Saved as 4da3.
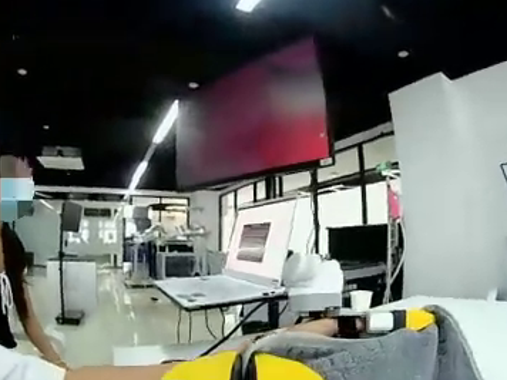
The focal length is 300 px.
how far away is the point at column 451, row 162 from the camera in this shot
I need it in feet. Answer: Roughly 7.6 feet.
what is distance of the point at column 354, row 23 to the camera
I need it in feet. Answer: It's about 6.9 feet away.
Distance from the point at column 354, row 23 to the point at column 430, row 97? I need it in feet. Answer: They're about 3.6 feet apart.
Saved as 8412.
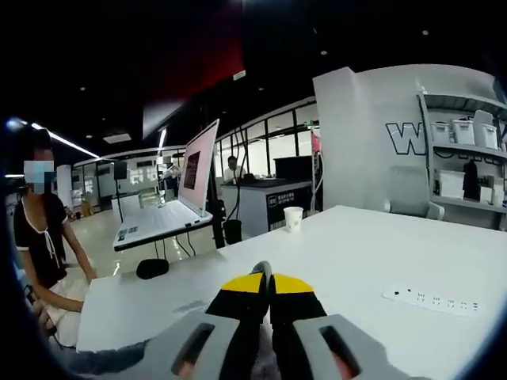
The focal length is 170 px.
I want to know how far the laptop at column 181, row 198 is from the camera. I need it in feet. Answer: About 1.9 feet.
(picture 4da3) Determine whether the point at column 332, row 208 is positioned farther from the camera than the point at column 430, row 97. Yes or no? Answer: Yes
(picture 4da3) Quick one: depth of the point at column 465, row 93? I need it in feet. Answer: 7.5 feet or so.
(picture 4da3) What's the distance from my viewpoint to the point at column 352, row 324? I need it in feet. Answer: Around 1.0 feet.
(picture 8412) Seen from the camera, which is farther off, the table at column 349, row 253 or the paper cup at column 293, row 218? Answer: The paper cup is further away.
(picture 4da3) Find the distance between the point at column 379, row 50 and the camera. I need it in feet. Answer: That's 7.9 feet.
